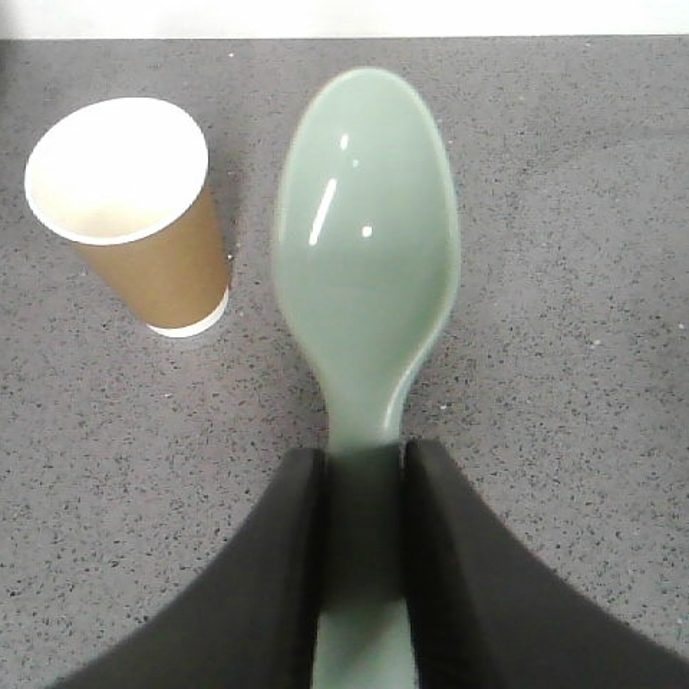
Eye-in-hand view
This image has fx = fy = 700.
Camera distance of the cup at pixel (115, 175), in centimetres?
39.0 cm

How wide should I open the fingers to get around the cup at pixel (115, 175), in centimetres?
8.3 cm

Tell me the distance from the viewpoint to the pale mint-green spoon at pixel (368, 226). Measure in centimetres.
15.8 cm

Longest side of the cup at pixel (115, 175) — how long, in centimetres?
13.1 cm

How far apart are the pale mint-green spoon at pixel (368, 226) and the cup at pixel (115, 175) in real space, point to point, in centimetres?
27.5 cm

